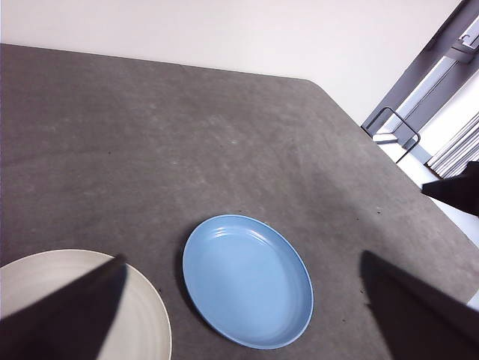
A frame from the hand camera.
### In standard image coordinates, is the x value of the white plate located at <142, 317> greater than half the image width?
no

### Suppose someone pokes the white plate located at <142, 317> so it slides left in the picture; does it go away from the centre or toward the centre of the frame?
away from the centre

